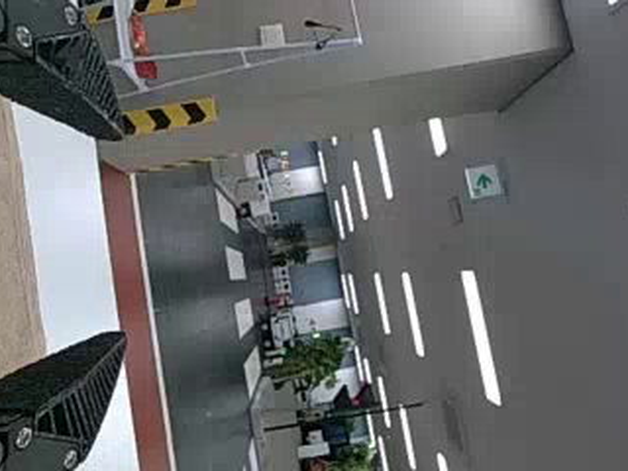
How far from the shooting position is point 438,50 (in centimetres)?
225.8

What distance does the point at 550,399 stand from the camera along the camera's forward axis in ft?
10.277

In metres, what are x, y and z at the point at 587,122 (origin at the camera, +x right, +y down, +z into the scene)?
(1.415, -0.586, 2.278)

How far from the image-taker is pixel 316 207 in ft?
36.282

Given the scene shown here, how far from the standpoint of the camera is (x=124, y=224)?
2879 millimetres

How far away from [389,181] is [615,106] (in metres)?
4.508

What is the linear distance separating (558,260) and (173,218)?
321.9 cm

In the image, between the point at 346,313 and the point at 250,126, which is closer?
the point at 250,126

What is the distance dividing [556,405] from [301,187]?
27.093 feet

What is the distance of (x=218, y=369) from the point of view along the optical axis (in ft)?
15.893

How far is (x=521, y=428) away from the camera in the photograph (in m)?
3.689

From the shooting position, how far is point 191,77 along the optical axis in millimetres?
2129

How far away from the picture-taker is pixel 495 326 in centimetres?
381.4

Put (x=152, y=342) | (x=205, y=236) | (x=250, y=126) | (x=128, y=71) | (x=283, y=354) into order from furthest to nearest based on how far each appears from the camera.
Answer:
(x=283, y=354) > (x=205, y=236) > (x=152, y=342) > (x=250, y=126) > (x=128, y=71)

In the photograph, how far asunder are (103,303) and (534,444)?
12.794ft

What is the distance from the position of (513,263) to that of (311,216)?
7.973 metres

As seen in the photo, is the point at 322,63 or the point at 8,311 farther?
the point at 322,63

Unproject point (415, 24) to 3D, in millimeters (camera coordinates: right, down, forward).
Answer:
(529, -1114, 2267)

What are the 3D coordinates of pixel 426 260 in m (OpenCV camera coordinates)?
(1.409, 0.309, 5.465)

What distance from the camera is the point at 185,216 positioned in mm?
4590

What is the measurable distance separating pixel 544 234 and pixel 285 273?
847.1 centimetres

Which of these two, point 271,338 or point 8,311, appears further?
point 271,338

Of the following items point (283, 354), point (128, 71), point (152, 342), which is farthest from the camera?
point (283, 354)
